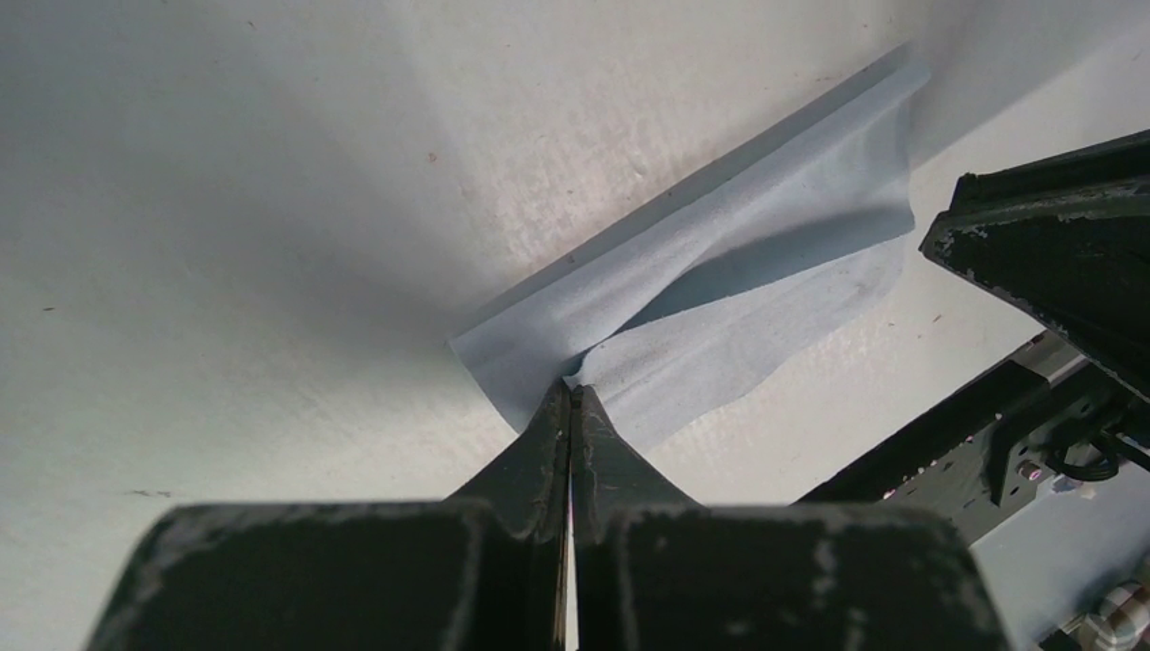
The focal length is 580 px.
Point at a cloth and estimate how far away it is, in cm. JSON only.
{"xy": [756, 257], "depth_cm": 16.0}
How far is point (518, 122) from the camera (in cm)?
11.8
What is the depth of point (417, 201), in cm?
11.8
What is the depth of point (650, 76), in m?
0.124
